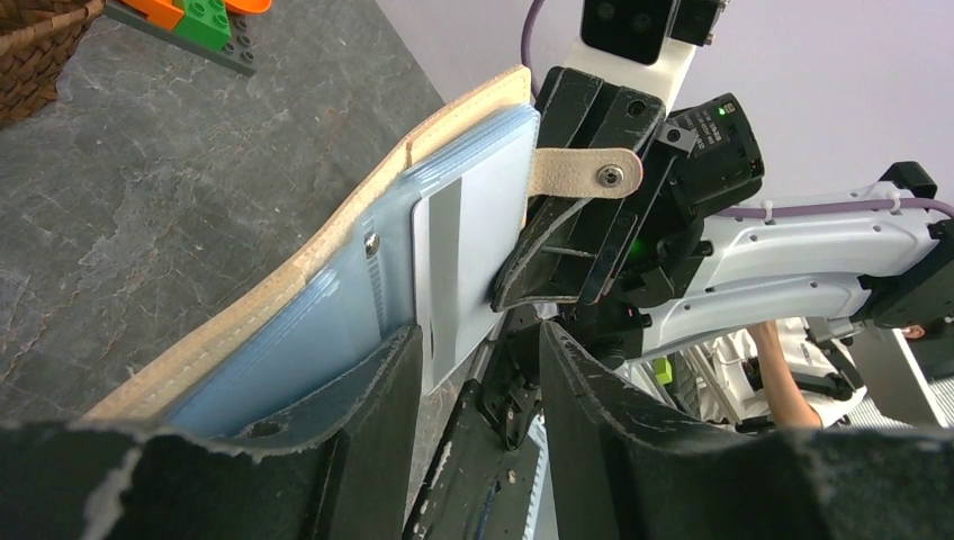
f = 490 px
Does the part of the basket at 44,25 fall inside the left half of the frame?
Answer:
yes
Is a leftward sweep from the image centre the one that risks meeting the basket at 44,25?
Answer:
yes
